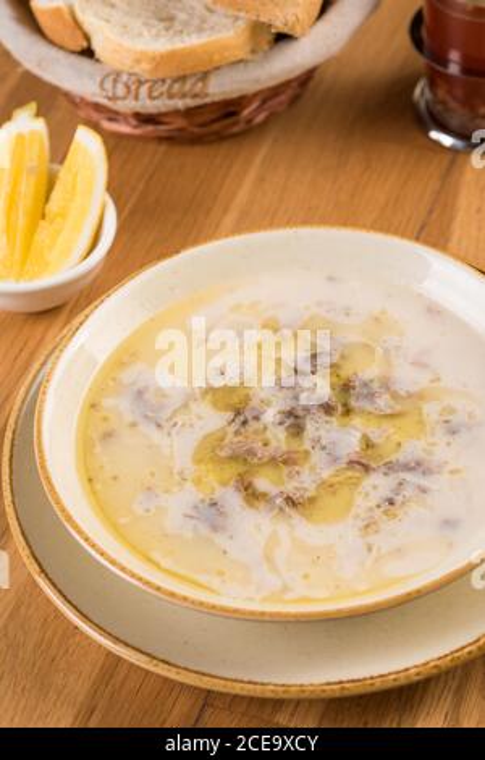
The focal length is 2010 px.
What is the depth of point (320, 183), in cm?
91.6
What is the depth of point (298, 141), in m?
0.942
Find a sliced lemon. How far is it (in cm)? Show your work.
Pixel: (71, 209)
Edge pixels: (42, 277), (97, 135)
Size in the image = √((97 − 42)² + (277 − 135)²) = 152 px
Real size ≈ 6.5 cm
Distance = focal length × real size ÷ size in the image = 2010 × 6.5 ÷ 152 = 86.0 cm
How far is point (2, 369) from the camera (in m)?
0.835
